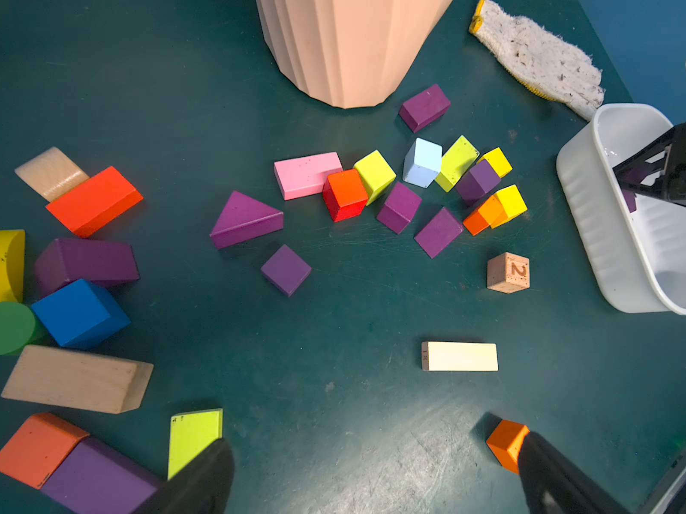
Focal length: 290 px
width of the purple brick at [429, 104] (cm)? 3.3
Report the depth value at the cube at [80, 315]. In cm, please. 17.9
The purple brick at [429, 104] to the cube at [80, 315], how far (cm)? 34.8
